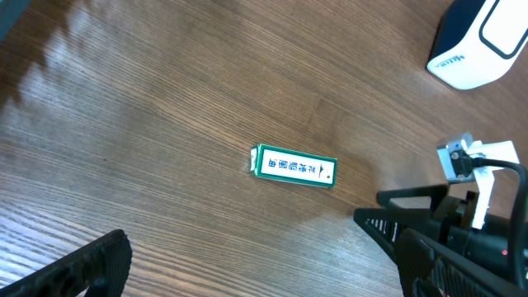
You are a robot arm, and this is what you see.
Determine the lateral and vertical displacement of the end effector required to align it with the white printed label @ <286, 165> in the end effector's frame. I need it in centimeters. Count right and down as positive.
(+2.2, +6.4)
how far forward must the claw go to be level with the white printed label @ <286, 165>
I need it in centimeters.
17.0
